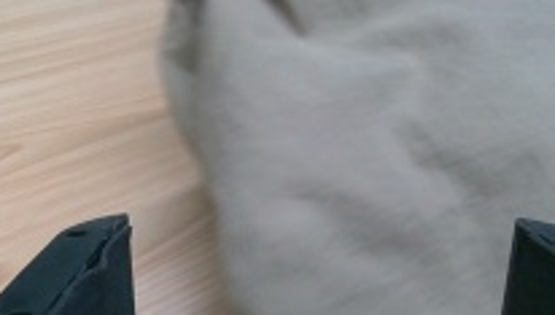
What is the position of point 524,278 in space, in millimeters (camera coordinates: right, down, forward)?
(38, 19, 90)

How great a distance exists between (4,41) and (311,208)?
0.207 meters

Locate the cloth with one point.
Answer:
[502, 127]

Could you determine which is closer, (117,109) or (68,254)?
(68,254)

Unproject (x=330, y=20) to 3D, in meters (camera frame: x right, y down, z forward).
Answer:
(0.020, -0.052, 0.233)

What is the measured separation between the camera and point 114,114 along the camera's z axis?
268 millimetres

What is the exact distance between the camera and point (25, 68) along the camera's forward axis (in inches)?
11.34

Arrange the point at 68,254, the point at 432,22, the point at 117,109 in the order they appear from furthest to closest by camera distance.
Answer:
1. the point at 117,109
2. the point at 432,22
3. the point at 68,254

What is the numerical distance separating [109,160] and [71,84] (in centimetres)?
5.8

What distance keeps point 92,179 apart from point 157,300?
66mm

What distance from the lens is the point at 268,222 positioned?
179mm

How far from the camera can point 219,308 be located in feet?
0.641

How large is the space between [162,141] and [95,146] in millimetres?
29

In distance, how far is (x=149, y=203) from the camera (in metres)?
0.229

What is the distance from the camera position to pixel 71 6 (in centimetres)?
33.6

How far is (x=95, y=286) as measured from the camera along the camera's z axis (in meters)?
0.078

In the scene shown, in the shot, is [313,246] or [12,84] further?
[12,84]

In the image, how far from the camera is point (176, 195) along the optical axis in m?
0.234
